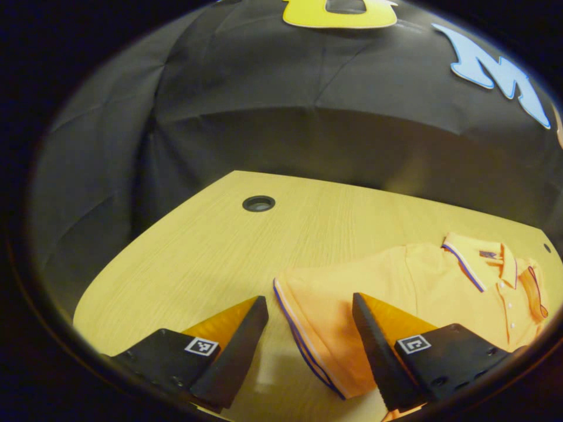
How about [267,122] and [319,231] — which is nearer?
[319,231]

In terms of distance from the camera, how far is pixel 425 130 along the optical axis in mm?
261

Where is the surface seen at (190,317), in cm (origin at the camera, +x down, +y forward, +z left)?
(11.0, 13.5, 9.0)

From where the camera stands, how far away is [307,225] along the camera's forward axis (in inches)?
10.59

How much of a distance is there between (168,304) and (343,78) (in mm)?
492

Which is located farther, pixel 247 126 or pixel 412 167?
pixel 247 126

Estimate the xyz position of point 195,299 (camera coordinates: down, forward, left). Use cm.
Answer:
(9.8, 15.6, 9.1)

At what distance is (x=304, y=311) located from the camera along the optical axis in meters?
0.15

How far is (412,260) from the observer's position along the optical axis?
0.606 ft

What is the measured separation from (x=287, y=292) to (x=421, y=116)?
415 millimetres

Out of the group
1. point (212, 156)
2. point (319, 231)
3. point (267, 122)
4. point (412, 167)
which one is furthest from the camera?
point (212, 156)

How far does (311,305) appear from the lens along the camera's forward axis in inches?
5.98

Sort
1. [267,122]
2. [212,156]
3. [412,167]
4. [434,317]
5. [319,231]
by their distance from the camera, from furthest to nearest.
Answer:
[212,156], [267,122], [412,167], [319,231], [434,317]

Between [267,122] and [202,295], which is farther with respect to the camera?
[267,122]

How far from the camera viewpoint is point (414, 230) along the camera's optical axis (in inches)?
9.59

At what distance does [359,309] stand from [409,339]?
0.06 metres

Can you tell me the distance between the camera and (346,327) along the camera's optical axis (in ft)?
0.41

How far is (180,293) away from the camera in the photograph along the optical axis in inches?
6.30

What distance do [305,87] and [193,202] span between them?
1.147 feet

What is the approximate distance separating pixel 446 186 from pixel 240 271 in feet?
1.48

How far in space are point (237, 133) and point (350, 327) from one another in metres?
0.49

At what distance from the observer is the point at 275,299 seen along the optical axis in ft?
0.54

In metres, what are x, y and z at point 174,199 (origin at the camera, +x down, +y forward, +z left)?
(-0.053, 0.652, 0.423)
